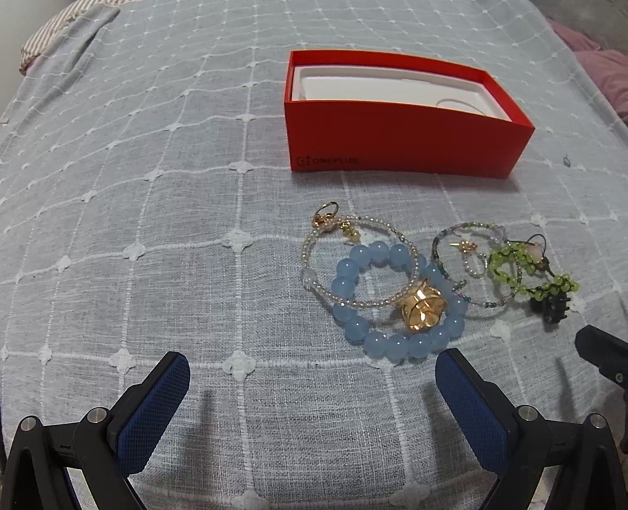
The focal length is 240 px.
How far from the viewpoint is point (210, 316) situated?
13.6cm

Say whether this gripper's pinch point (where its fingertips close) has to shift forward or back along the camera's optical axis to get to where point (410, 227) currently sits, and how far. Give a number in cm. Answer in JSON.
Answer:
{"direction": "forward", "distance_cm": 3.2}

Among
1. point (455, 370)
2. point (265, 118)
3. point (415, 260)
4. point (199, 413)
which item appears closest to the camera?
point (455, 370)

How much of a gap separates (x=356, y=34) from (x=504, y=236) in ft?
1.406

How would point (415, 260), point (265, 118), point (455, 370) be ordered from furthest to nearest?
point (265, 118)
point (415, 260)
point (455, 370)

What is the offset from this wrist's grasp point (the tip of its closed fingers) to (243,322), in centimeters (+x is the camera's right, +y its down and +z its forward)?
(-3.5, -0.5, 0.4)

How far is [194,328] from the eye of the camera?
0.133 metres

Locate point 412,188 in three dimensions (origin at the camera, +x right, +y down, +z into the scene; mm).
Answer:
(66, -50, 180)

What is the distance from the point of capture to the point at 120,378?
0.117 meters

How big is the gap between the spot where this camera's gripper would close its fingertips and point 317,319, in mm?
9

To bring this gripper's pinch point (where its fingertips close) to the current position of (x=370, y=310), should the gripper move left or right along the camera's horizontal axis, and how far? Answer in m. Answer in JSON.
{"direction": "right", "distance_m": 0.028}

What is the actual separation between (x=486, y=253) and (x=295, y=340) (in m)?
0.125

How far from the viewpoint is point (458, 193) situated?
0.178m

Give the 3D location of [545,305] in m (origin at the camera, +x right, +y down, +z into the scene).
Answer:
(0.136, 0.025, 0.126)

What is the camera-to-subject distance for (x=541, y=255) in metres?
0.146

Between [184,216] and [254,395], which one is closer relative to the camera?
[254,395]

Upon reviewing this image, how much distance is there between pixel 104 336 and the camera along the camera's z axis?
12.7 cm

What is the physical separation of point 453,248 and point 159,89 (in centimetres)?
37.7

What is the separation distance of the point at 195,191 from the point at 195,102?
14.7 cm

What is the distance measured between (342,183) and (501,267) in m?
0.116

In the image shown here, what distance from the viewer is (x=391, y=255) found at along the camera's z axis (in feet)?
0.502

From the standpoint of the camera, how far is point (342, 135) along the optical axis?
0.549 ft

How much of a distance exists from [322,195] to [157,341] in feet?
0.425

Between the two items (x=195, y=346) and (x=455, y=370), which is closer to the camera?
(x=455, y=370)

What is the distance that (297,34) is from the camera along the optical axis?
1.176 ft

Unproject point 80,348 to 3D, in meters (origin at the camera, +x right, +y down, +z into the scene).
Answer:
(-0.141, 0.052, 0.122)
